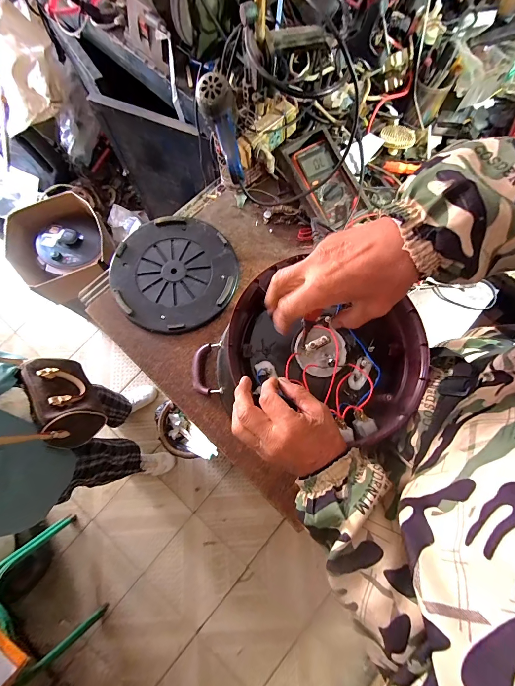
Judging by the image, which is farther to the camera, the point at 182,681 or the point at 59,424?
the point at 182,681

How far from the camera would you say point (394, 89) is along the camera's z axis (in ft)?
2.204

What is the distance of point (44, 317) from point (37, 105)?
3.087 ft

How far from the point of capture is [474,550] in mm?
195

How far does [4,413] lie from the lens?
503 millimetres

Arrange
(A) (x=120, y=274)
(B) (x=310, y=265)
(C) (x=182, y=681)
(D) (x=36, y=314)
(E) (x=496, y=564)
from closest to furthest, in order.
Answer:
(E) (x=496, y=564) → (B) (x=310, y=265) → (A) (x=120, y=274) → (C) (x=182, y=681) → (D) (x=36, y=314)

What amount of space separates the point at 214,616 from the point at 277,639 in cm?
23.8

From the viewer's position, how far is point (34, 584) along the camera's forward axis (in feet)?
3.577

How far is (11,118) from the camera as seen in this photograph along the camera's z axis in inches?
49.88

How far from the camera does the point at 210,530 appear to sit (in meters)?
1.163

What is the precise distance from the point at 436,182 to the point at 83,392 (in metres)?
0.682

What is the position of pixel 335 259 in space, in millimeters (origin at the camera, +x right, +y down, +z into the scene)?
(66, -71, 257)

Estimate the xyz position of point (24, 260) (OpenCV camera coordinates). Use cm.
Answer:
(-87.3, -30.8, 113.0)

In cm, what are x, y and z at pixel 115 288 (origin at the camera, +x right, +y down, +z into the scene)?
(-28.7, -11.1, 60.8)

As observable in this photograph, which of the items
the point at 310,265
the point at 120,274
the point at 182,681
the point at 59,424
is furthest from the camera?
the point at 182,681

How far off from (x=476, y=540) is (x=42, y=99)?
5.770 ft

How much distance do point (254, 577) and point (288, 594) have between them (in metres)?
0.137

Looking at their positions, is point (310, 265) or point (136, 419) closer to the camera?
point (310, 265)

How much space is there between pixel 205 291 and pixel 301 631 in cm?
125.2

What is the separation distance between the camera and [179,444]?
1090 mm

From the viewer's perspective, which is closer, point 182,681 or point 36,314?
point 182,681

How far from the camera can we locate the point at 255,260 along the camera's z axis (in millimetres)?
641

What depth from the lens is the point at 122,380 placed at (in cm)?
136.4
